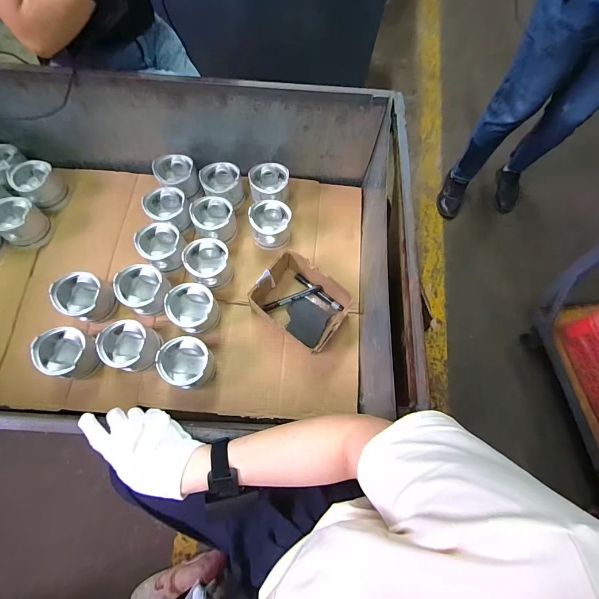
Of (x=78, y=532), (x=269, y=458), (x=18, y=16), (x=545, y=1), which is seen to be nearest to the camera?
(x=269, y=458)

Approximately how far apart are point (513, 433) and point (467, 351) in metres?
0.323

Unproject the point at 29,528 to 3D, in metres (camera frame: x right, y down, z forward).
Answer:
(-0.810, 0.686, 0.969)

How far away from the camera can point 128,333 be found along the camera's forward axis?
72.8 centimetres

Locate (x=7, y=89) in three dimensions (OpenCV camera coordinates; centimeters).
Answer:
(-66.6, -48.0, 73.7)

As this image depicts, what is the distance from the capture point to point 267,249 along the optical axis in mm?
843

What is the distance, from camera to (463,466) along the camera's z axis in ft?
0.718

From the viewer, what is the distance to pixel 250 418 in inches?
28.42

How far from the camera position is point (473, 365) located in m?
1.289

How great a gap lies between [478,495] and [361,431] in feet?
0.685

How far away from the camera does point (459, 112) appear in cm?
193.9

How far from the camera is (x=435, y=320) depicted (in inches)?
50.09

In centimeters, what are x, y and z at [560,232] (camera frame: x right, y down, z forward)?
(138.8, -35.7, 171.9)

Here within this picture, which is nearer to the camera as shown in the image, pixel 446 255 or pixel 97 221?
pixel 97 221

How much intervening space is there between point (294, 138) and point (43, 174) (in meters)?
0.664

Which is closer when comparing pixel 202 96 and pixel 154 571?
pixel 202 96

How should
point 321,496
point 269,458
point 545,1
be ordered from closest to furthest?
point 269,458 → point 321,496 → point 545,1

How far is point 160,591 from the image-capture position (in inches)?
34.14

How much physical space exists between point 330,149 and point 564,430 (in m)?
1.215

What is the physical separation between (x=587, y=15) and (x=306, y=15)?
0.868 meters

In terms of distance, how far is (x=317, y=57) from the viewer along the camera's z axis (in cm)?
128.4

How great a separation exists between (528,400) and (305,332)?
0.943 meters

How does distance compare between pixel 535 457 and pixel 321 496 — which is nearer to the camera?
pixel 321 496
